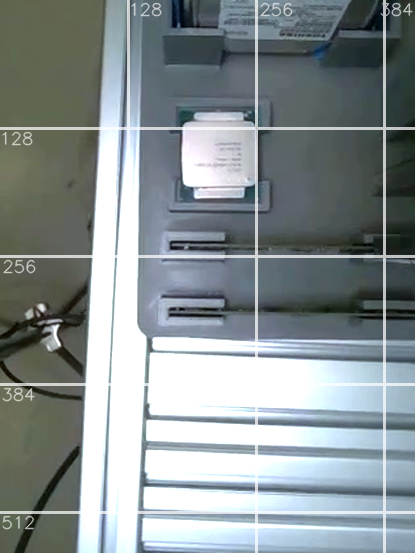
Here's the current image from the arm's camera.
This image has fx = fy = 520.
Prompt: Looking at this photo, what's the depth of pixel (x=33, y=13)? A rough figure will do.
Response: 117 centimeters

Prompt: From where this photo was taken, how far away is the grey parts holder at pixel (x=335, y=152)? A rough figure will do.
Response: 30 centimeters

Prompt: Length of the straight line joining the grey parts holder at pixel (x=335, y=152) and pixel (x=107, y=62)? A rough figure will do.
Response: 15 centimeters

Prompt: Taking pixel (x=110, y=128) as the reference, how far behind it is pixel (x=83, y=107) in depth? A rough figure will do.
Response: 85 centimeters

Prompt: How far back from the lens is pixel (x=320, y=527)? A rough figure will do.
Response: 31 centimeters

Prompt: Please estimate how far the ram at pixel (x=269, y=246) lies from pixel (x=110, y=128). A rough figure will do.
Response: 12 centimeters

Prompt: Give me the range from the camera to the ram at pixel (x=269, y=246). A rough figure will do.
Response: 30 centimeters

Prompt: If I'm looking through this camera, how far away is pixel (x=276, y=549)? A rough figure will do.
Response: 31 centimeters

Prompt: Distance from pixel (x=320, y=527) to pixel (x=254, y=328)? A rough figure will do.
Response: 12 centimeters

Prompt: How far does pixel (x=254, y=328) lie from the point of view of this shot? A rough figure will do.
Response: 30 centimeters

